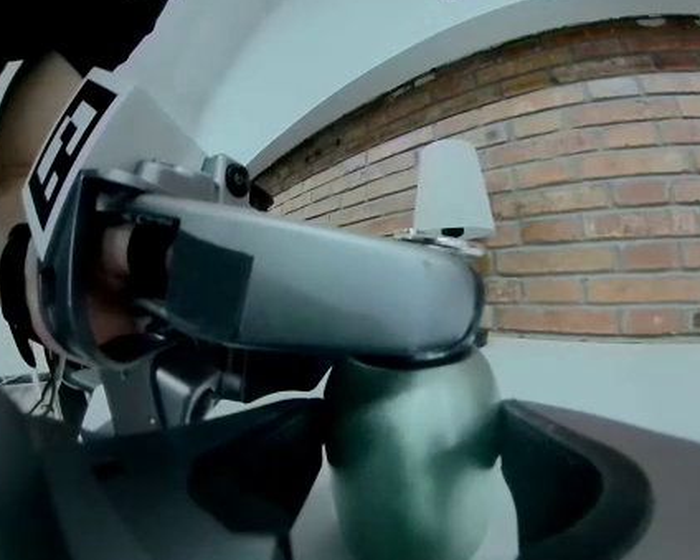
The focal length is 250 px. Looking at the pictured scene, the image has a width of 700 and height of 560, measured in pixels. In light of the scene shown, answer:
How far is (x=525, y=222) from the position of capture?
16.34 inches

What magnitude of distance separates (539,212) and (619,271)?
19.6cm

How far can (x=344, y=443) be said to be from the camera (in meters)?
0.076

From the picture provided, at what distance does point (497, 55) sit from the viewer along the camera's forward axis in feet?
1.379

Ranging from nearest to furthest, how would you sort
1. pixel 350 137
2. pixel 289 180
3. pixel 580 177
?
1. pixel 580 177
2. pixel 350 137
3. pixel 289 180

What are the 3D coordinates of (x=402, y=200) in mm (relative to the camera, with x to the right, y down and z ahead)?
(137, -218, 650)

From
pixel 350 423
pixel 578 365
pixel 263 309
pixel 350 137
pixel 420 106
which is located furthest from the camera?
pixel 350 137

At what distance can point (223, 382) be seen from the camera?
0.131 m

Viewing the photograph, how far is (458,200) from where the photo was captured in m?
0.380

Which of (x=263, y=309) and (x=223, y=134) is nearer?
(x=263, y=309)

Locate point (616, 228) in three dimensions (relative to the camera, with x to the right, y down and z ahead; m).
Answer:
(0.470, -0.095, 0.284)

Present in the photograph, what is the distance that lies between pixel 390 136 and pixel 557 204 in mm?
508

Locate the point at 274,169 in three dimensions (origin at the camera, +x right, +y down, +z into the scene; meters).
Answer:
(-0.398, -0.558, 1.231)

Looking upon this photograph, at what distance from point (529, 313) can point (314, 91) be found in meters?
0.915

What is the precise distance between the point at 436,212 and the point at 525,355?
0.296 m

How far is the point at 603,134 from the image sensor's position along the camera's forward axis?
28.2 cm

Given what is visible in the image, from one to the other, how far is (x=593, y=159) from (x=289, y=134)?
96.8 cm

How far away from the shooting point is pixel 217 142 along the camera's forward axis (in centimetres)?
158.0

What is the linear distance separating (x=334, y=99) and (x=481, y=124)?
1.513ft

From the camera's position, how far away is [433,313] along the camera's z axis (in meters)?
0.055

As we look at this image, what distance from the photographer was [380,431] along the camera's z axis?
0.222 feet

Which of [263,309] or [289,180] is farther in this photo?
[289,180]
